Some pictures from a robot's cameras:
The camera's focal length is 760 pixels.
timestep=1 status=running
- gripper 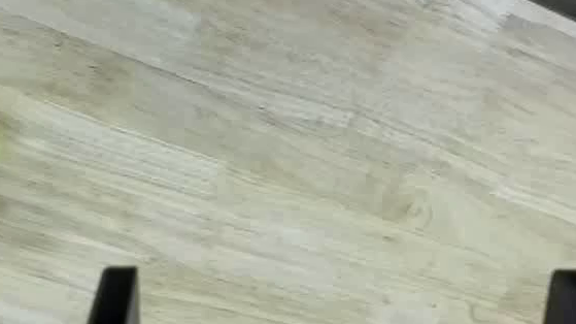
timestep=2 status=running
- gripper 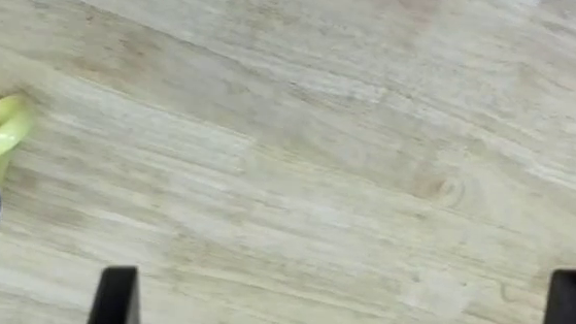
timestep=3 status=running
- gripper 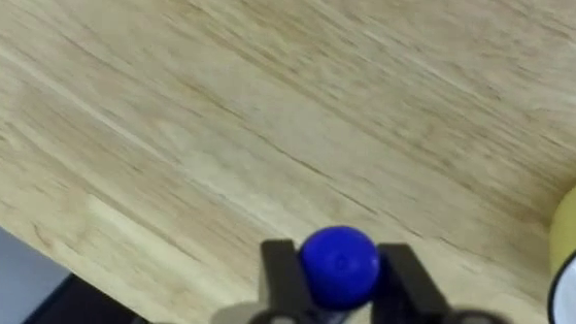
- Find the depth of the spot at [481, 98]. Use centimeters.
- 43.7 cm.
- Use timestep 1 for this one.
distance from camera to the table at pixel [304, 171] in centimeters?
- 58.5 cm.
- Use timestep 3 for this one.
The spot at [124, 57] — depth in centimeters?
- 47.8 cm.
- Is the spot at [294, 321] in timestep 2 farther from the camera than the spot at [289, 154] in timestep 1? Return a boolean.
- True
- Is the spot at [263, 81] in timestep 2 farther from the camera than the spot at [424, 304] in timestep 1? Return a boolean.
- False
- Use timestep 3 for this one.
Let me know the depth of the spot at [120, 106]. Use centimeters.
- 49.2 cm.
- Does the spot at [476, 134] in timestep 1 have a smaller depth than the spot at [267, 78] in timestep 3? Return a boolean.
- False
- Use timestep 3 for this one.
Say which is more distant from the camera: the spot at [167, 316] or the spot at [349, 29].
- The spot at [167, 316].
